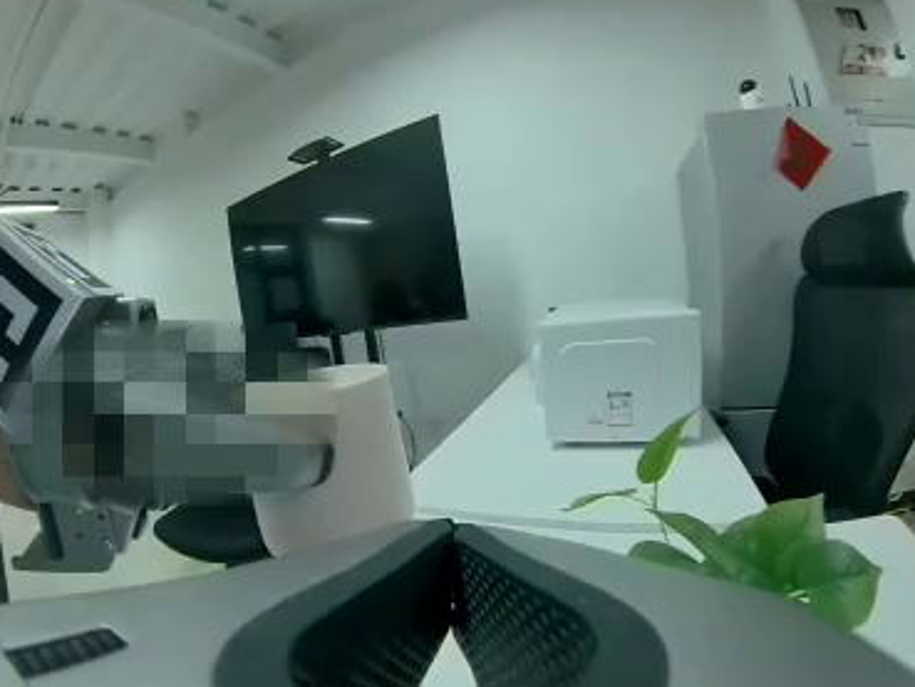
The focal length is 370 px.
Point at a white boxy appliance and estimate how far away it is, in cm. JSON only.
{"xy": [618, 368], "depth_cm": 64.5}
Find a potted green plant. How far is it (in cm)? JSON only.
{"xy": [777, 549], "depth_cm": 16.9}
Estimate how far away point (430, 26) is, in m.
1.56
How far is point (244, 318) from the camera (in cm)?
167.3
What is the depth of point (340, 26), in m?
1.75
